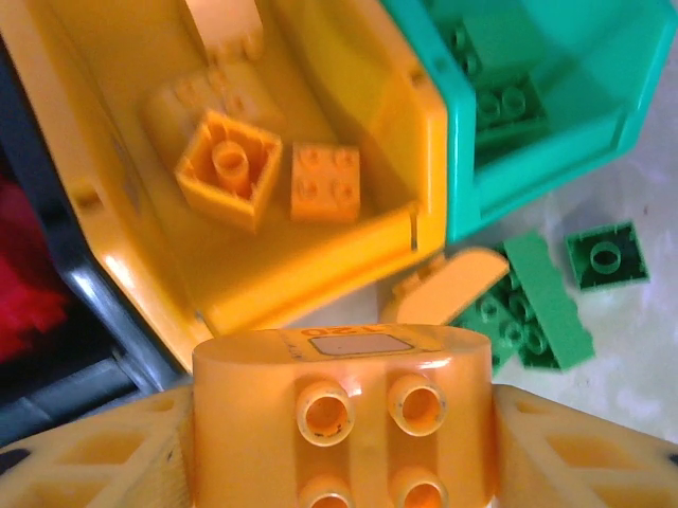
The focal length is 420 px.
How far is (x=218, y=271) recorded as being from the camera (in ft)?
0.627

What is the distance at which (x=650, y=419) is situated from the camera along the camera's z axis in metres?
0.216

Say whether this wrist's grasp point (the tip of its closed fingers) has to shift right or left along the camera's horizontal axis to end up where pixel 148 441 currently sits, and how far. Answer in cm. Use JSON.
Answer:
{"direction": "left", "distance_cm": 3.2}

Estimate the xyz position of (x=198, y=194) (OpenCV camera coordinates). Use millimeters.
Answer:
(-56, -24, 166)

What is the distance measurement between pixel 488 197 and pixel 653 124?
165 millimetres

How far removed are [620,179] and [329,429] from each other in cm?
25.7

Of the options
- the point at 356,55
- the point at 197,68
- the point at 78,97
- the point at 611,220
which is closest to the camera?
the point at 78,97

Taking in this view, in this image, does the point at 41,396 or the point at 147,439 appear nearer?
the point at 147,439

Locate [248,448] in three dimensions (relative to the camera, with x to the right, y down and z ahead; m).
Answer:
(-0.015, 0.032, 0.068)

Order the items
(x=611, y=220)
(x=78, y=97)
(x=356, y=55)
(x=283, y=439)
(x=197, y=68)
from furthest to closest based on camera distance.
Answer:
1. (x=611, y=220)
2. (x=197, y=68)
3. (x=356, y=55)
4. (x=78, y=97)
5. (x=283, y=439)

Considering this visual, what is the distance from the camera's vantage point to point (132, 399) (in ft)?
0.483

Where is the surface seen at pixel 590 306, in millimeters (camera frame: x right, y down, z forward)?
(137, 29, 225)

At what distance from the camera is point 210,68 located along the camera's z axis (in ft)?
0.692

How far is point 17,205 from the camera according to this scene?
148 mm

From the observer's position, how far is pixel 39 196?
11.6 centimetres

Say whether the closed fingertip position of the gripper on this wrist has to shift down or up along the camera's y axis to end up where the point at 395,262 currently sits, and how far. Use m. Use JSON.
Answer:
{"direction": "up", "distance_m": 0.026}

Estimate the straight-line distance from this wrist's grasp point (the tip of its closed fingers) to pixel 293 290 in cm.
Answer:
6.9

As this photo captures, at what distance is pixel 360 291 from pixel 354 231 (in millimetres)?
50

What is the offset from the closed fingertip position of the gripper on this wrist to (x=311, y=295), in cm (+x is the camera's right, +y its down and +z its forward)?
(-1.2, -1.3, 6.9)

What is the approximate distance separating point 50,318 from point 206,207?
71 mm

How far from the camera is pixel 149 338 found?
0.443ft

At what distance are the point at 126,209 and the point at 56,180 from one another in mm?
21

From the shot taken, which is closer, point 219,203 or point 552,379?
point 219,203

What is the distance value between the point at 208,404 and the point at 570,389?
20.5 cm

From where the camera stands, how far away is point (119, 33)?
0.196m

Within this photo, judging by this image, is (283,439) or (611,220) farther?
(611,220)

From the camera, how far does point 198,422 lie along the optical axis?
7.3 cm
